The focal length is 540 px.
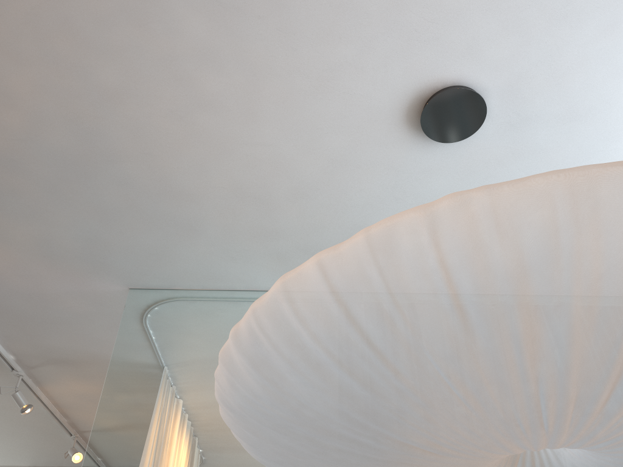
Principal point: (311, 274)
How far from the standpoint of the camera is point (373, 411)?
3.15 feet

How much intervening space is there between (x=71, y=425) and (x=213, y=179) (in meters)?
3.09

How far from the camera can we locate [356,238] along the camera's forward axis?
82 centimetres

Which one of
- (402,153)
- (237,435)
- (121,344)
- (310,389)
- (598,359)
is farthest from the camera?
(121,344)

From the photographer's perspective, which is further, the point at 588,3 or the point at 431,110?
the point at 431,110

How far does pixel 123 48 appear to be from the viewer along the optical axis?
1815 mm

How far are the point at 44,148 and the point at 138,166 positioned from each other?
366mm

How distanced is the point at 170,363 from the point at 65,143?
111 centimetres

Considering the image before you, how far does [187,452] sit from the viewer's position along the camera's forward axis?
7.73 ft

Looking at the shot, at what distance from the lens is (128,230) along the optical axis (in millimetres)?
2534

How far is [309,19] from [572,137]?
44.0 inches

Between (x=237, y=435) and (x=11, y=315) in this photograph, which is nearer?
(x=237, y=435)

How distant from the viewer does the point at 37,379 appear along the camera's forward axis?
3.75 metres

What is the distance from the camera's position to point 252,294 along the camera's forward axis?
9.47 feet

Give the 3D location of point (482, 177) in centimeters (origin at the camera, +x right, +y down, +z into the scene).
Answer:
(72, -41, 225)

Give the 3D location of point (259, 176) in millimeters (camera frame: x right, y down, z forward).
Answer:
(-219, -409, 2262)

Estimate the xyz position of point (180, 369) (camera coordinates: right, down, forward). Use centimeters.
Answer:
(-63, 46, 260)

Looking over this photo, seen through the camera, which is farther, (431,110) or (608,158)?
(608,158)

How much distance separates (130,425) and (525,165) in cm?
205

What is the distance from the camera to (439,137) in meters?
2.06

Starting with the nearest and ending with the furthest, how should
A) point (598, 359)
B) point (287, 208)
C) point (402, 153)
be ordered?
point (598, 359) < point (402, 153) < point (287, 208)

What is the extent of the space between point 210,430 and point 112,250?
39.3 inches

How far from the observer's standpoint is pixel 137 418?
245cm
